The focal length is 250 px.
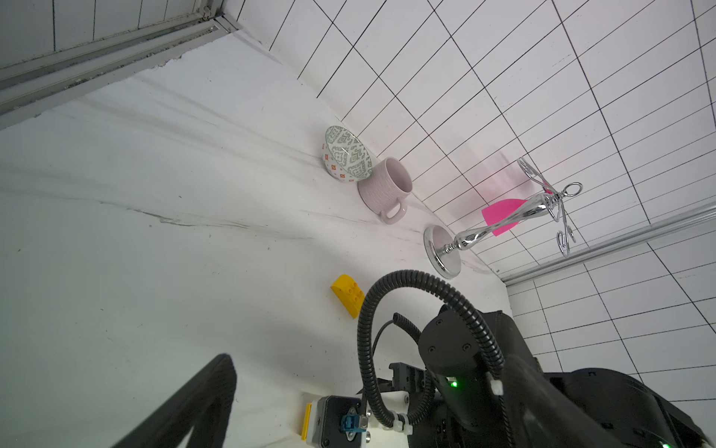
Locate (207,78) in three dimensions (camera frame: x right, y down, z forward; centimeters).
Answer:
(-26.3, -22.1, 40.4)

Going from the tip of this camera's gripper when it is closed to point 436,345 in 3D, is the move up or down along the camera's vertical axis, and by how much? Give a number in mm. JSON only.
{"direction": "down", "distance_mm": 37}

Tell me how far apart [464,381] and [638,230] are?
38.50 inches

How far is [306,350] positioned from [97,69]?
0.425 metres

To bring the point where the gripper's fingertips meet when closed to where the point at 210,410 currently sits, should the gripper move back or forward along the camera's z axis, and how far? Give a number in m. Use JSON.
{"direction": "back", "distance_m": 0.018}

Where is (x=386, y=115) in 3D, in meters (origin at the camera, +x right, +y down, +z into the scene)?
(0.041, -0.260, 0.635)

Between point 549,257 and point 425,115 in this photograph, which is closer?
point 425,115

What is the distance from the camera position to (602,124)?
0.593 m

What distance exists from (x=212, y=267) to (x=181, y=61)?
31.2 centimetres

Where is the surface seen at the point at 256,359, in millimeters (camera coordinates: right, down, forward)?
(-131, 145, 290)

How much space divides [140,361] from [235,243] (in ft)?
0.458

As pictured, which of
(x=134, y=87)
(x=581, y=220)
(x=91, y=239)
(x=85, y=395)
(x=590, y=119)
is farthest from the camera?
(x=581, y=220)

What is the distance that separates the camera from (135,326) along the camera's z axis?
9.12 inches

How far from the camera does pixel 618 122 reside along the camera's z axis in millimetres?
586

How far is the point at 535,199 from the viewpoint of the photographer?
56.9 cm

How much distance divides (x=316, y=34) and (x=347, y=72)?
9.3 centimetres

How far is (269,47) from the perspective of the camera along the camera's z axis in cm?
56.7

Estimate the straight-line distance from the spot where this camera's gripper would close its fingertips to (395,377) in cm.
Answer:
17.1

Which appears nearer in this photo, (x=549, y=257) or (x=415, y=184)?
(x=415, y=184)

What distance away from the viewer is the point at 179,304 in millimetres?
261

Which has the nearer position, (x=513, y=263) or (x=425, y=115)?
(x=425, y=115)

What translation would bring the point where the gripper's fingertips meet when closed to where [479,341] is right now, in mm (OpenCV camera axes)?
(68, 17, 62)

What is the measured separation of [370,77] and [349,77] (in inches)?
2.00

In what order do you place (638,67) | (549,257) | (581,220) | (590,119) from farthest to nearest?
(549,257), (581,220), (590,119), (638,67)

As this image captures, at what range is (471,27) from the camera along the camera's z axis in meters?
0.506

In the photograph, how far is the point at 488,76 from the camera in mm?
557

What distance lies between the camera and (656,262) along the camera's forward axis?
0.730 metres
